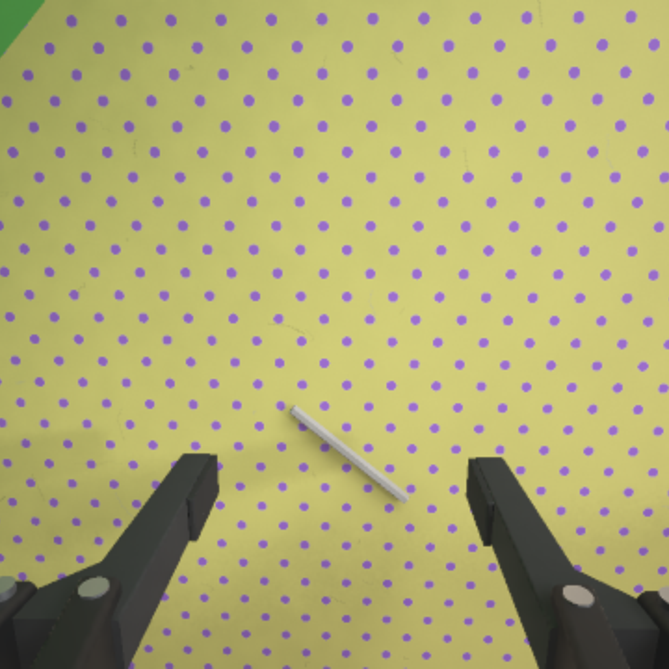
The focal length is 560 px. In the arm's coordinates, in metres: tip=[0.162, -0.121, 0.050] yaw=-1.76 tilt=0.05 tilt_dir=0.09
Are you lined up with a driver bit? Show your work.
Driver bit: pixel (348, 454)
Going straight down, the gripper lands at: (346, 429)
Gap right in the image ≈ 0.001 m
Gap up in the image ≈ -0.007 m
Image right, in the arm's axes = (cos(yaw), sin(yaw)) = (cos(-1.76), sin(-1.76)) = (-0.188, -0.982)
Image up, in the arm's axes = (-sin(yaw), cos(yaw)) = (0.982, -0.188)
Move = gap right × image right + gap up × image up = 0.001 × (-0.188, -0.982) + (-0.007) × (0.982, -0.188) = (-0.007, 0.000) m
New position = tip + move = (0.162, -0.121) + (-0.007, 0.000) = (0.155, -0.121) m
Distance to move = √((-0.007)² + 0.000²) = 0.007 m
Lined up (within 0.02 m)? 0.007 < 0.02, so yes
